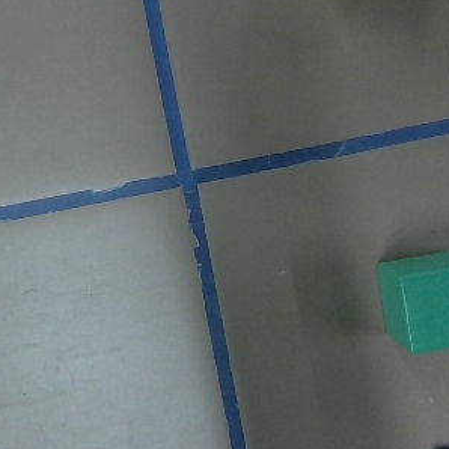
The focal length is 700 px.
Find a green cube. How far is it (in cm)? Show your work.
Pixel: (433, 294)
Edge pixels: (426, 254), (441, 348)
Size in the image = √((441 - 426)² + (348 - 254)²) = 95 px
Actual size ≈ 6.1 cm
Depth = focal length · actual size / size in the image = 700 · 6.1 / 95 = 44.9 cm
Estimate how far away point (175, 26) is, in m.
0.453
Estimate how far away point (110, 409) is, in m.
0.480
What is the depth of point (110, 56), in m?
0.456
